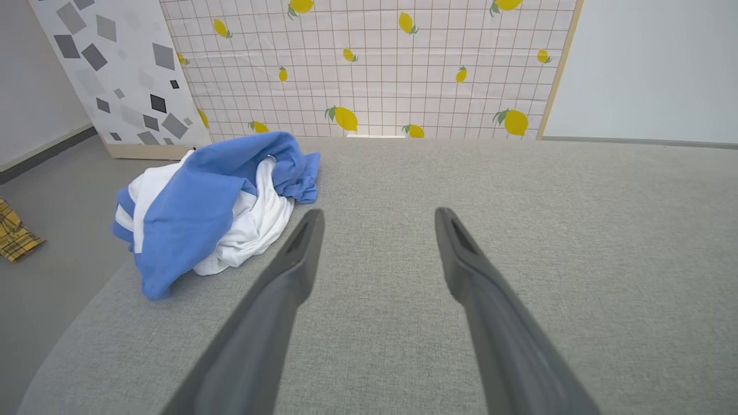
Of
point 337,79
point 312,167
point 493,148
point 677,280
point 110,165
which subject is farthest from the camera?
point 110,165

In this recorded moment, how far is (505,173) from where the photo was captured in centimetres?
38.4

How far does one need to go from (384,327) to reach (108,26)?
1323 millimetres

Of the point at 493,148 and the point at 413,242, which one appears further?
the point at 493,148

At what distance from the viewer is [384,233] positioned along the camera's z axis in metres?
0.303

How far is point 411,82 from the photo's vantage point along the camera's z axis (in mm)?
919

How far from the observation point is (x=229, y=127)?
1091 millimetres

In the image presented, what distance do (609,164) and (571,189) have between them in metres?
0.121

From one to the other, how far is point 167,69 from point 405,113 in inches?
33.84

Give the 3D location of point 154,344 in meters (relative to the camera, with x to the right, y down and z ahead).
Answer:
(-0.179, 0.124, 0.227)

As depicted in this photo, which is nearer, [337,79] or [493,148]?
[493,148]

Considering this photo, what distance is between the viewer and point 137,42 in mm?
930

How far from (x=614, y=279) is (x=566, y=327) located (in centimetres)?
7.6

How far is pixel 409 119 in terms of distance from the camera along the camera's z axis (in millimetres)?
992

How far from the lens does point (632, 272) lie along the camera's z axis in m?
0.249

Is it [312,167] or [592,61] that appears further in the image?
[592,61]

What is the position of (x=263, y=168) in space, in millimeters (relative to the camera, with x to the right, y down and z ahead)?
(-116, -33, 312)

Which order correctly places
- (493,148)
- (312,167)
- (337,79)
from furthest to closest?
1. (337,79)
2. (493,148)
3. (312,167)

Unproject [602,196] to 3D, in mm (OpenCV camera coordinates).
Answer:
(285, 0, 335)

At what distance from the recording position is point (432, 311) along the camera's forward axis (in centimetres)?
23.3

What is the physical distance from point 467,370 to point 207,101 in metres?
1.179

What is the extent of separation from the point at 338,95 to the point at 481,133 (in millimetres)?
513

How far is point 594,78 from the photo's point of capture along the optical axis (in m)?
0.996
